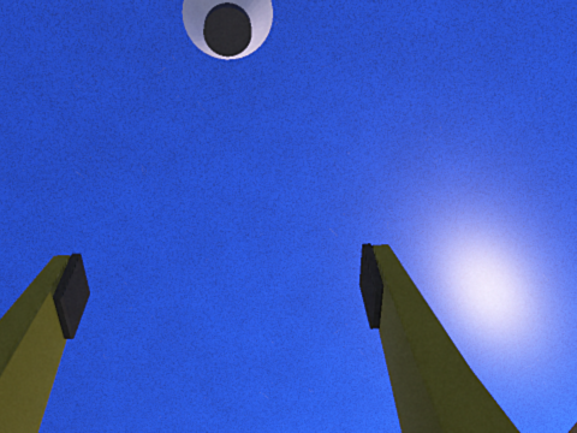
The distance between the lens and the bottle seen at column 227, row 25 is 36 cm.
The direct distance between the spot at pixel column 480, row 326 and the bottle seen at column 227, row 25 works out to 51 cm.
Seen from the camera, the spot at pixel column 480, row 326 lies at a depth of 72 cm.
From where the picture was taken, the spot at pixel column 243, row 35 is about 36 cm away.
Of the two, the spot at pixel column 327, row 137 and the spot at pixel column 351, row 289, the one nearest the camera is the spot at pixel column 327, row 137.
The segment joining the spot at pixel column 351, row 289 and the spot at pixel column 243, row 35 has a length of 38 cm.
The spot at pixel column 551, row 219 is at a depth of 64 cm.
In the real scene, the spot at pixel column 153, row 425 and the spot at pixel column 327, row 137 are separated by 45 cm, point to point.
